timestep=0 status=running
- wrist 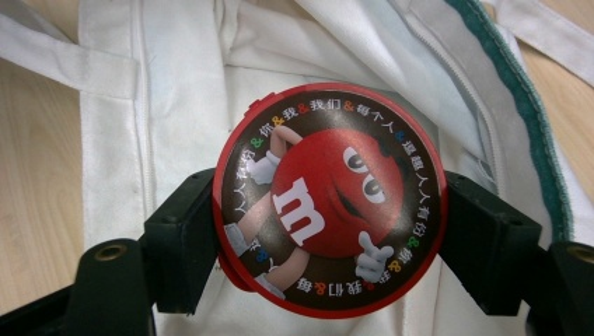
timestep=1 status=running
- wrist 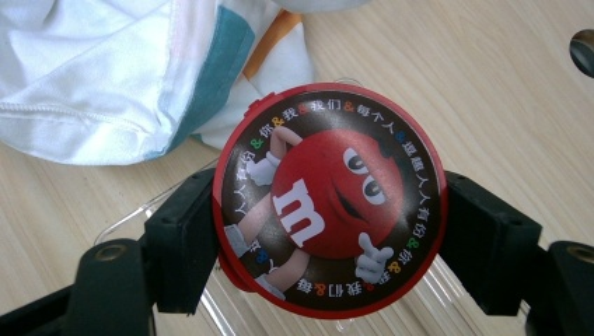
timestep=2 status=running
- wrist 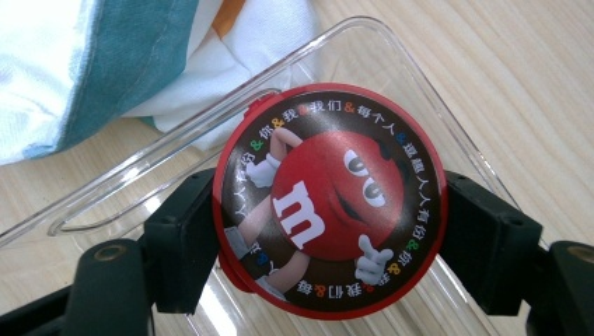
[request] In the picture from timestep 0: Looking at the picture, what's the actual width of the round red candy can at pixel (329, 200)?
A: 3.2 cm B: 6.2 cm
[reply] B
